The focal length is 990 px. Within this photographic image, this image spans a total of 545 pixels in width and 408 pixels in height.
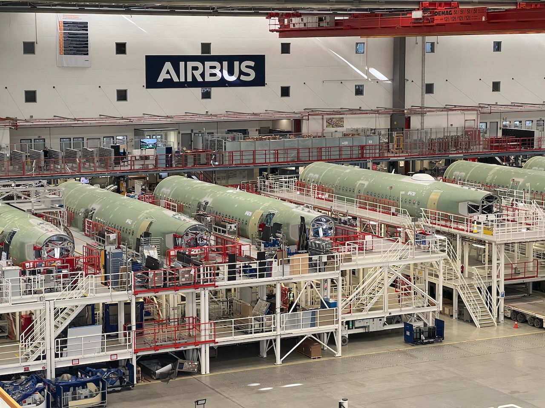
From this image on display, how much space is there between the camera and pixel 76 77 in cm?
7706

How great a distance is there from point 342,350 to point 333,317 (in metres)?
2.34

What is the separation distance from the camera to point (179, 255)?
150ft

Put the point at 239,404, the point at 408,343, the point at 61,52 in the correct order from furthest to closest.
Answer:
the point at 61,52 → the point at 408,343 → the point at 239,404

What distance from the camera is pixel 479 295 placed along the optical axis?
53844 mm

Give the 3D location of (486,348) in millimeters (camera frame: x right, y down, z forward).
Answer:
(10539, 7141, 48531)

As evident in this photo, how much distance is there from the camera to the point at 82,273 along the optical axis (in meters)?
42.2

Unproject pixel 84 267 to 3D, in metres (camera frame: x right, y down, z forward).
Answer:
(-8.28, 2.80, 43.38)

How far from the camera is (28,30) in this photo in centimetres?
7469

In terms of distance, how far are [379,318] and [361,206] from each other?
16149 mm

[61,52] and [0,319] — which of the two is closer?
[0,319]

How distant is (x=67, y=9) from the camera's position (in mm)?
74062

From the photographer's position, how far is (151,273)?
4244 cm

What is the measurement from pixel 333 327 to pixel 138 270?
9838 millimetres

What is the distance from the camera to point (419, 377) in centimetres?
4391

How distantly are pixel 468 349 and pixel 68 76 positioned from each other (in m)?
41.8

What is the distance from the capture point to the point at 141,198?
65125mm

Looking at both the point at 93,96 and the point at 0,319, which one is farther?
the point at 93,96

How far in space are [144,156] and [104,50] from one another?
9365 millimetres

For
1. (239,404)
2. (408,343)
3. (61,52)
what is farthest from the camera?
(61,52)

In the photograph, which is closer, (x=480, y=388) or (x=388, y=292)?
(x=480, y=388)

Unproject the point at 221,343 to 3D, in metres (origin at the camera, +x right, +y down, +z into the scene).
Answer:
(-2.28, 6.25, 44.19)

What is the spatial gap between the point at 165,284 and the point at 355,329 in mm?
10936
